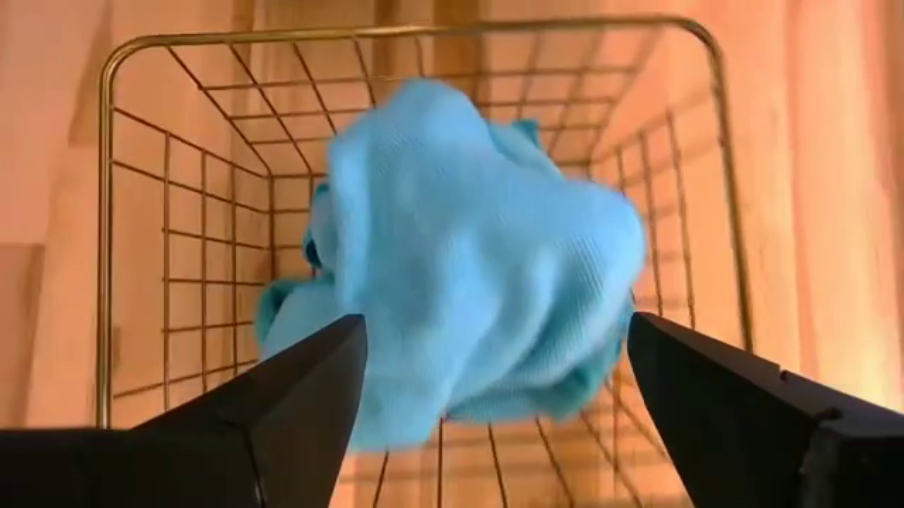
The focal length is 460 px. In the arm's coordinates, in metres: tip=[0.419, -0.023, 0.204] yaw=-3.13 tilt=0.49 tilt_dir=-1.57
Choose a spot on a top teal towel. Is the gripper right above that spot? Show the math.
Top teal towel: at (473, 254)
Where the gripper would land: (488, 325)
Gap right in the picture ≈ -0.006 m
Gap up in the picture ≈ 0.025 m
Picture right, in the arm's axes = (cos(yaw), sin(yaw)) = (cos(-3.13), sin(-3.13)) = (-1.000, -0.012)
Picture up, in the arm's axes = (-sin(yaw), cos(yaw)) = (0.012, -1.000)
Move = gap right · picture right + gap up · picture up = -0.006 · (-1.000, -0.012) + 0.025 · (0.012, -1.000) = (0.006, -0.025) m
New position = tip + move = (0.419, -0.023) + (0.006, -0.025) = (0.425, -0.048) m
Distance to move = √(0.006² + (-0.025)²) = 0.026 m
Lined up (within 0.02 m)? 0.026 ≥ 0.02, so no
